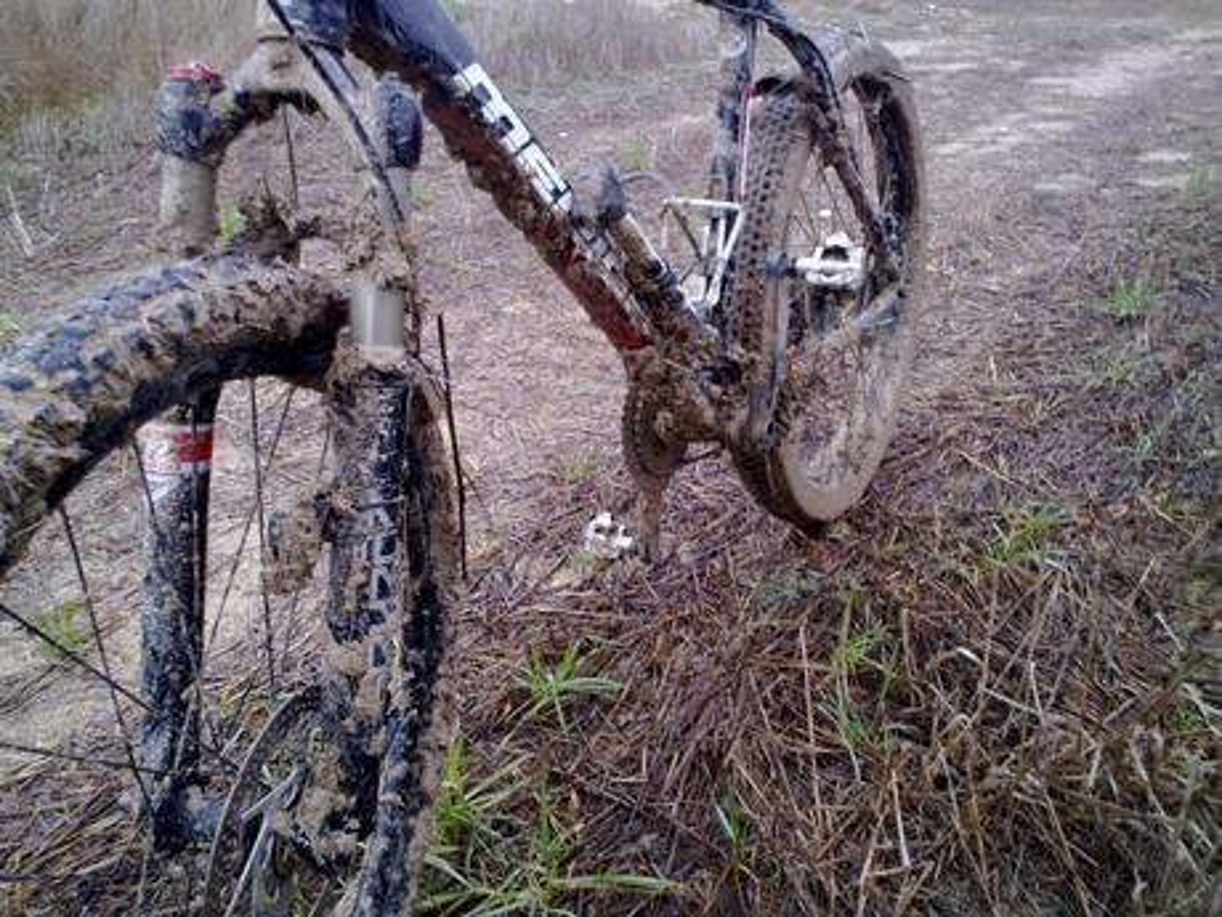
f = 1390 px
Depth ordering question: pixel (370, 357) in front of the wheel rim at (811, 320) relative to the camera? Answer: yes
how far away is the bicycle rear wheel at (811, 320) from the camera in this shot
Report lengths in centimeters. Digits only. Answer: 181
Estimate depth: pixel (102, 370). Report lengths in centimeters. Digits only. Answer: 96
Depth check: is pixel (567, 360) in front of pixel (976, 567) from the camera's point of view? Answer: no
How much is the distance from pixel (976, 567) to the wheel rim at (811, 320)? Report lengths in centimeters. Digits only. Answer: 38
